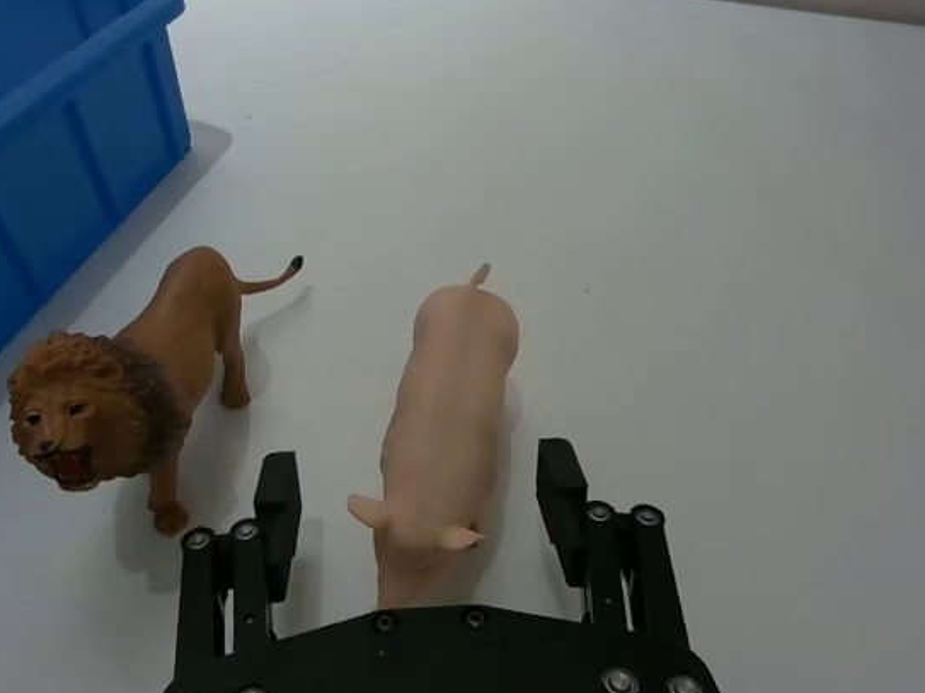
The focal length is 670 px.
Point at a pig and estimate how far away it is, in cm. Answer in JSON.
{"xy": [448, 382], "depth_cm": 16.7}
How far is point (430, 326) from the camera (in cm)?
17.6
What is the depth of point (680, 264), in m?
0.261
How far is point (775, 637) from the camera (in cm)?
16.9
